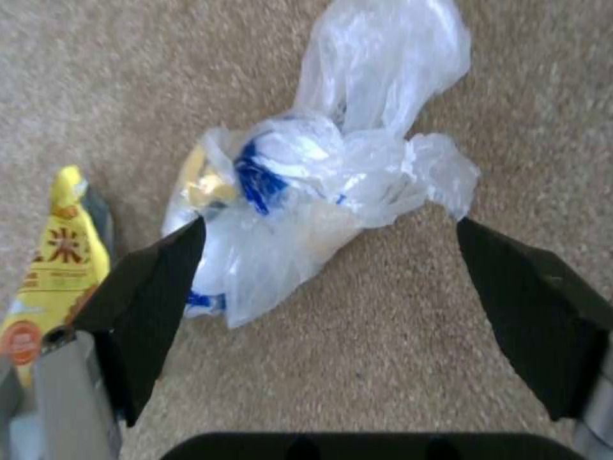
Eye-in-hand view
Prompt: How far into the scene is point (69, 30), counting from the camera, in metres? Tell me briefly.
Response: Point (69, 30) has a depth from the camera of 0.192 m.

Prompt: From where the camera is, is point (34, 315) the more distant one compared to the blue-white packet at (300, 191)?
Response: Yes

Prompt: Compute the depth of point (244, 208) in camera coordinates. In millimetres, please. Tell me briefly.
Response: The distance from the camera to point (244, 208) is 141 mm.

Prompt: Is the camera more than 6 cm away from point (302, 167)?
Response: Yes

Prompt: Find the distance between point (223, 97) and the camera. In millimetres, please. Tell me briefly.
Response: Point (223, 97) appears at a camera distance of 162 mm.

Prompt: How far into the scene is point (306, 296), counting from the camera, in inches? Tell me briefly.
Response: Point (306, 296) lies at roughly 5.8 in from the camera.

